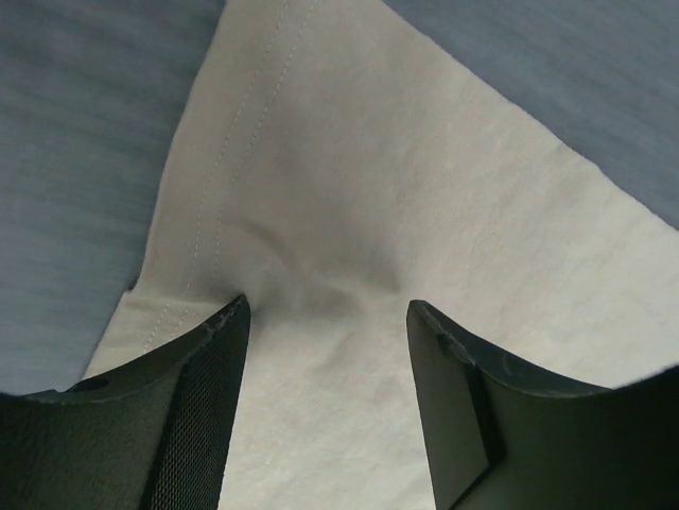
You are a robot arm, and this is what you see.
Tell me the distance from the viewpoint to pixel x=458, y=96. Measure in mm. 144
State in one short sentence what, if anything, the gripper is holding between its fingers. The gripper's fingers are open and hold nothing between them.
Need depth of pixel x=415, y=426 from the camera. Measure in mm. 201
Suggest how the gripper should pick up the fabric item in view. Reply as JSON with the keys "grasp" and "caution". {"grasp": "pinch a raised fold or an edge between the two fingers", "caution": "lift gently so the fabric does not slip or snag"}
From where this photo was taken, how far away is pixel x=25, y=131 (mm)? 112
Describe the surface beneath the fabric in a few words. A dark grey, faintly streaked surface
